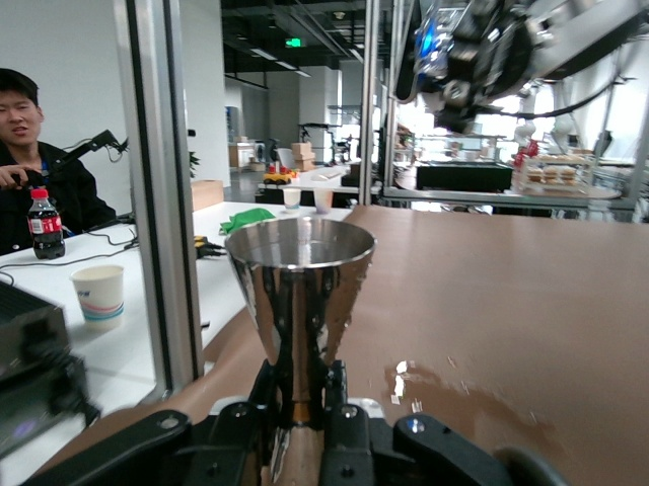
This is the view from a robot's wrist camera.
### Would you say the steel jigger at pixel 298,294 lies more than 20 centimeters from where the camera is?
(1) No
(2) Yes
(1)

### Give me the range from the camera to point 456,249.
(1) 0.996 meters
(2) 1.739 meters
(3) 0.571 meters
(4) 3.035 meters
(1)

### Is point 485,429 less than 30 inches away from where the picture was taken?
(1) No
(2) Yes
(2)

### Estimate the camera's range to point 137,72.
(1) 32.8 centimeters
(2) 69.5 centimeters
(1)

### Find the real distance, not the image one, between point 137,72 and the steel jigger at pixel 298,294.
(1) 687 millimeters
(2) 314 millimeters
(2)

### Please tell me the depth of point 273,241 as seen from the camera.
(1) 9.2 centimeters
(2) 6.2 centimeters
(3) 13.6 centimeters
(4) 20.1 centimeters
(3)

